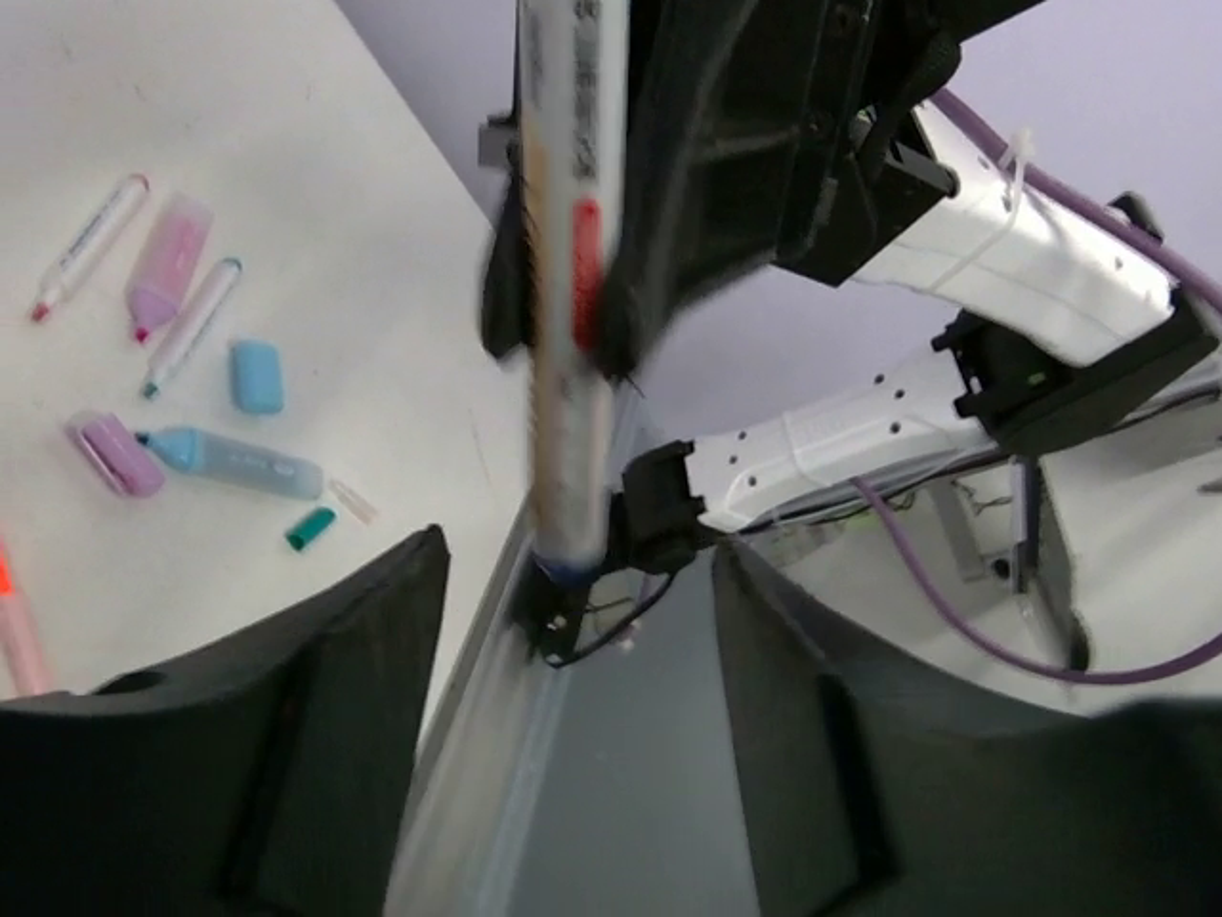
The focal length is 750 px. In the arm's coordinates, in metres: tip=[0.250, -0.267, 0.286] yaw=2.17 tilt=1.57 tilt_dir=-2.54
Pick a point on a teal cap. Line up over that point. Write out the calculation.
Teal cap: at (316, 524)
Spot straight below the gripper: (2, 782)
Offset right in the picture ≈ 0.085 m
Offset up in the picture ≈ 0.164 m
Picture right, in the arm's axes = (cos(yaw), sin(yaw)) = (cos(2.17), sin(2.17)) = (-0.564, 0.826)
Picture up, in the arm's axes = (-sin(yaw), cos(yaw)) = (-0.826, -0.564)
Move = offset right × picture right + offset up × picture up = 0.085 × (-0.564, 0.826) + 0.164 × (-0.826, -0.564) = (-0.183, -0.022) m
New position = tip + move = (0.250, -0.267) + (-0.183, -0.022) = (0.067, -0.289) m
Distance to move = √((-0.183)² + (-0.022)²) = 0.184 m
Lined up before the move (within 0.02 m)? 0.184 ≥ 0.02, so no
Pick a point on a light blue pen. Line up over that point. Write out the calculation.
Light blue pen: at (193, 449)
Spot straight below the gripper: (2, 782)
Offset right in the picture ≈ 0.006 m
Offset up in the picture ≈ 0.163 m
Picture right, in the arm's axes = (cos(yaw), sin(yaw)) = (cos(2.17), sin(2.17)) = (-0.564, 0.826)
Picture up, in the arm's axes = (-sin(yaw), cos(yaw)) = (-0.826, -0.564)
Move = offset right × picture right + offset up × picture up = 0.006 × (-0.564, 0.826) + 0.163 × (-0.826, -0.564) = (-0.138, -0.087) m
New position = tip + move = (0.250, -0.267) + (-0.138, -0.087) = (0.112, -0.354) m
Distance to move = √((-0.138)² + (-0.087)²) = 0.163 m
Lined up before the move (within 0.02 m)? 0.163 ≥ 0.02, so no
